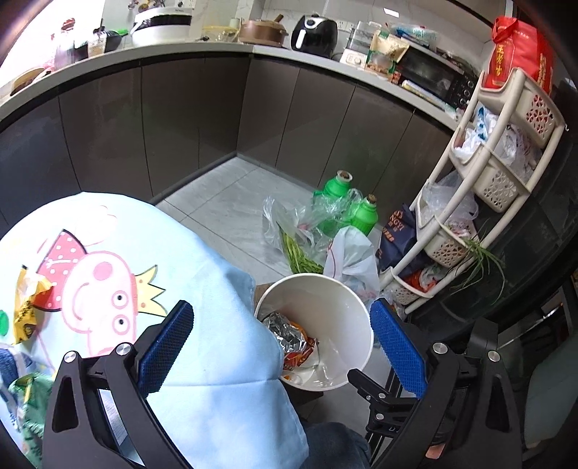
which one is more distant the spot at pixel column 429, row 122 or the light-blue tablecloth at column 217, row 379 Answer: the spot at pixel column 429, row 122
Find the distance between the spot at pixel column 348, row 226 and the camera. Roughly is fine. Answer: 33 inches
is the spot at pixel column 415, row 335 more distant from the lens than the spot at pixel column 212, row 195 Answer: no
